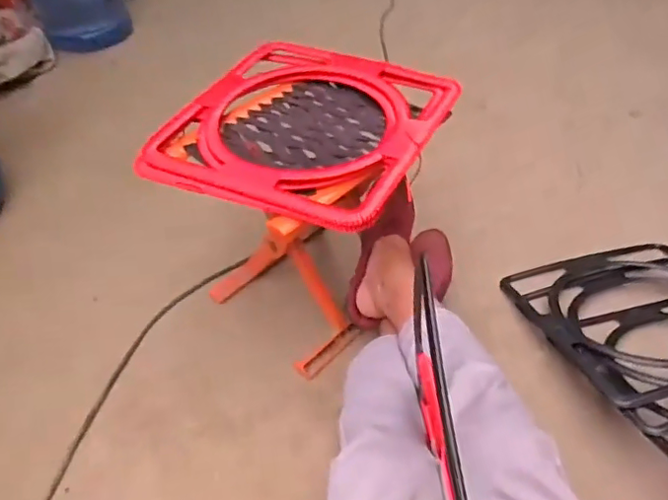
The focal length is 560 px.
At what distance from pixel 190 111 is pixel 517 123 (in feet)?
2.943

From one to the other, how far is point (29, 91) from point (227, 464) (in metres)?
1.194

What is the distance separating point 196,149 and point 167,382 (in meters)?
0.375

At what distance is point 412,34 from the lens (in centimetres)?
163.4

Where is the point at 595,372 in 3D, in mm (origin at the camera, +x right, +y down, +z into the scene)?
(371, 174, 797)

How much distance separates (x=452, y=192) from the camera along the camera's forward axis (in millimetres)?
1213

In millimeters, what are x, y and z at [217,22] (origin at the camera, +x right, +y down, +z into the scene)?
(-351, -688, 1695)

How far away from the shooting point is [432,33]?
163.7cm

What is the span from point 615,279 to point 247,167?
27.22 inches

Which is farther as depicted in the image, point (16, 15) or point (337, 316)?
point (16, 15)

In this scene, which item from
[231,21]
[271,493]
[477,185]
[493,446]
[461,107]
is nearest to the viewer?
[493,446]

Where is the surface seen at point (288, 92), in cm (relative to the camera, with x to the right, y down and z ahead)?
(-6.9, -24.1, 85.6)

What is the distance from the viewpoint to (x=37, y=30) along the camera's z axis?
158.7cm

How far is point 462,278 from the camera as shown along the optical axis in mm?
1018

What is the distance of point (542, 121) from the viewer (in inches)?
53.57

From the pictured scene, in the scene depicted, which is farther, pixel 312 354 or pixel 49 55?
pixel 49 55

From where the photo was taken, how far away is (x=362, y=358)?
689mm

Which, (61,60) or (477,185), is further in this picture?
(61,60)

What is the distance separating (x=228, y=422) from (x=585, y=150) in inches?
38.02

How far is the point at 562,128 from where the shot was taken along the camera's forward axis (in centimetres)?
131.8

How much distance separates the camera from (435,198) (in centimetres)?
122.1

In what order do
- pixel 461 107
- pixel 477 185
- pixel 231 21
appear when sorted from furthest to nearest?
pixel 231 21, pixel 461 107, pixel 477 185

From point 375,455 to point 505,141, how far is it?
3.655ft
